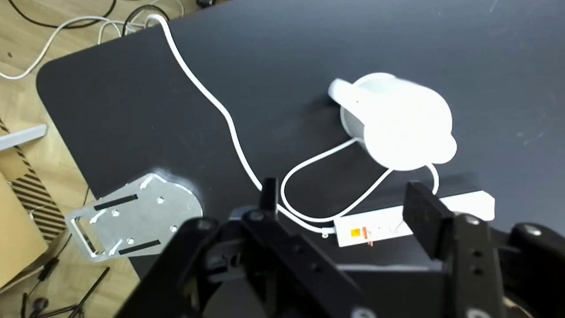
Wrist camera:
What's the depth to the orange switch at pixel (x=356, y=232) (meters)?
0.670 meters
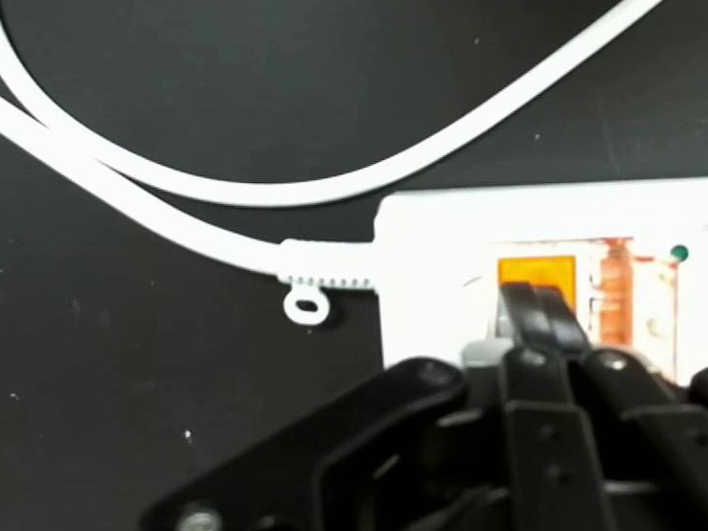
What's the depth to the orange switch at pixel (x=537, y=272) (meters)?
0.174 meters
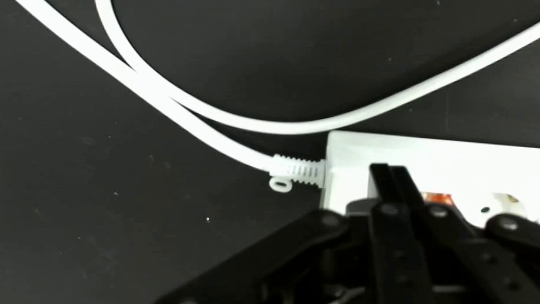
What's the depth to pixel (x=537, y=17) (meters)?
0.191 meters
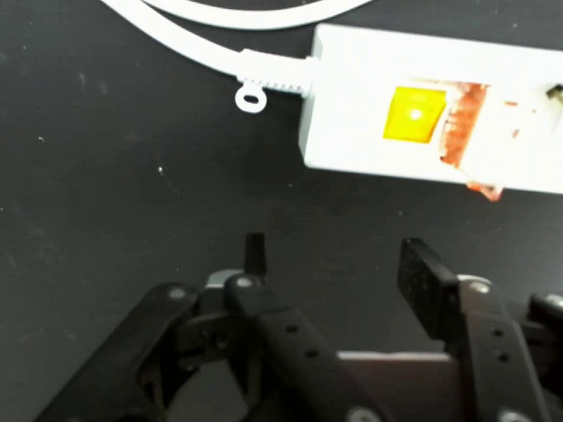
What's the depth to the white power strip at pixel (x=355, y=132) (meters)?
0.172 meters
